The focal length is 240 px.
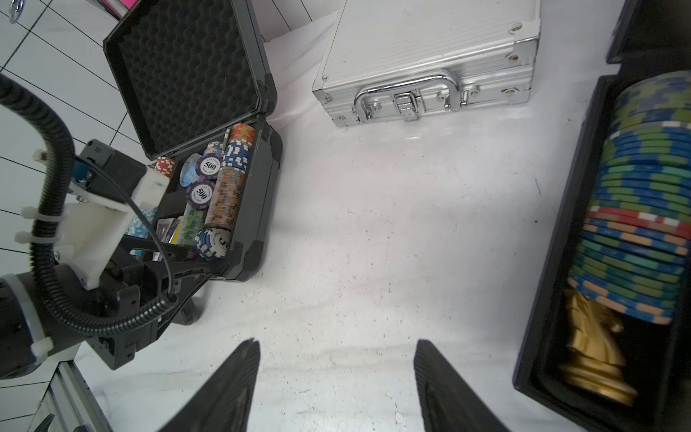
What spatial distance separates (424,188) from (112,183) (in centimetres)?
25.3

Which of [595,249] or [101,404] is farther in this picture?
[101,404]

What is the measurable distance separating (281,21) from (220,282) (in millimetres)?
490

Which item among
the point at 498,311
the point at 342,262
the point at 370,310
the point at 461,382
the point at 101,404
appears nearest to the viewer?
the point at 461,382

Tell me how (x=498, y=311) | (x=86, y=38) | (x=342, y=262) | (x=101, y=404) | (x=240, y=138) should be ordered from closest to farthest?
(x=498, y=311) < (x=342, y=262) < (x=240, y=138) < (x=101, y=404) < (x=86, y=38)

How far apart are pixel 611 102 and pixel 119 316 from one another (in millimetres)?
366

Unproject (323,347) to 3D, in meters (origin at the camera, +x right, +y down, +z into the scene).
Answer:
(-0.012, 0.118, 0.234)

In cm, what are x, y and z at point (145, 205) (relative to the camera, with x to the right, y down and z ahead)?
(-15.2, -0.8, 19.3)

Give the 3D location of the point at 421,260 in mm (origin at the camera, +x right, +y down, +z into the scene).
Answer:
(77, 37, 218)

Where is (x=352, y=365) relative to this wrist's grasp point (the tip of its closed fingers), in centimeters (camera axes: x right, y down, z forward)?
(1.3, 7.3, 11.9)

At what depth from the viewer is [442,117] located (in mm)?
259

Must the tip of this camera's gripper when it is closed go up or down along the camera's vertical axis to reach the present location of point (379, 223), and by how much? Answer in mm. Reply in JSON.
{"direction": "up", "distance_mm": 44}

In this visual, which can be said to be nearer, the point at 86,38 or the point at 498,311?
the point at 498,311

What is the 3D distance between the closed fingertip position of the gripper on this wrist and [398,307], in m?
0.132

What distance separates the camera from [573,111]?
201mm

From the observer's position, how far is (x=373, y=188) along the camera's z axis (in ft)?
0.887

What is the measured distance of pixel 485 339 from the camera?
0.176 metres

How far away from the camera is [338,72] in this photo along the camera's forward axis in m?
0.273

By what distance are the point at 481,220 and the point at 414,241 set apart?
5.8 cm

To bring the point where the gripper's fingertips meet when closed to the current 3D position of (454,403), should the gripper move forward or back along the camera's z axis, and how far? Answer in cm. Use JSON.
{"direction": "back", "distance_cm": 2.6}

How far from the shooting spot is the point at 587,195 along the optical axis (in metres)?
0.155

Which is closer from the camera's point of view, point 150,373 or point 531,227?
point 531,227

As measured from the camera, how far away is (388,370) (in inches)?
7.86

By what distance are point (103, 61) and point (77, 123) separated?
0.141 metres

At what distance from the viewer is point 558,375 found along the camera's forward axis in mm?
137

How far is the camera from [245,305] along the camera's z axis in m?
0.304

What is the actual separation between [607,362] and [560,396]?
3.0cm
